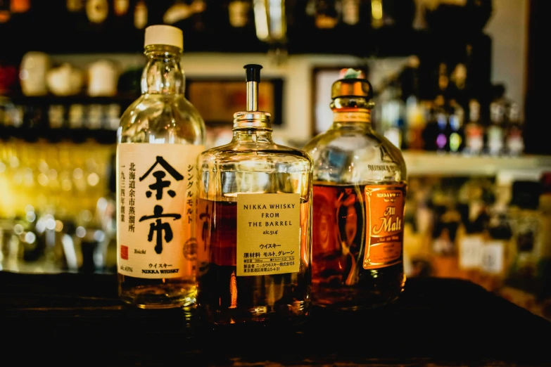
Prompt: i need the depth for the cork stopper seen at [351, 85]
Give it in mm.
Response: about 528 mm

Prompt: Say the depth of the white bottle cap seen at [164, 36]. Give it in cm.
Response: about 51.7 cm

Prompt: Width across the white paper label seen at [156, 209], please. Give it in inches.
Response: about 2.9 in

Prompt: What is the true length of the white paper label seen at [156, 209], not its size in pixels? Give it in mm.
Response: about 123 mm

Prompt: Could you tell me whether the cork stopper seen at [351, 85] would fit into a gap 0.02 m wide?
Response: nope

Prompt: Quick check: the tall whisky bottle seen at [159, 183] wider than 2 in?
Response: yep

